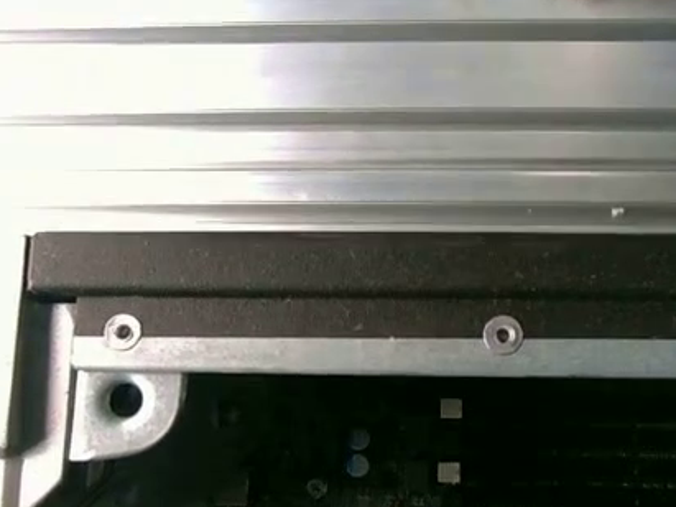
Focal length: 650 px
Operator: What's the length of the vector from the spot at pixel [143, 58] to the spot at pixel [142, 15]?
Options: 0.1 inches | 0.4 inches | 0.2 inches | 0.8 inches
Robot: 0.8 inches
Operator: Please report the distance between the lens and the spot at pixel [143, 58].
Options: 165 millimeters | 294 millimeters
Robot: 294 millimeters
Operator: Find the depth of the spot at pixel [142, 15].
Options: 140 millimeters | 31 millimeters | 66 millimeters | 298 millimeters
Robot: 298 millimeters
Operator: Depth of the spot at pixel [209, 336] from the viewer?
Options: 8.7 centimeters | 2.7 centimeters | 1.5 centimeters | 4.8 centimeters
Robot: 8.7 centimeters
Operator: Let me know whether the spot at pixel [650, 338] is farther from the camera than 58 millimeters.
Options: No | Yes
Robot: Yes
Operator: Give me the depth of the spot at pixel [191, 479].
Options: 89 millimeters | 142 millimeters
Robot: 142 millimeters
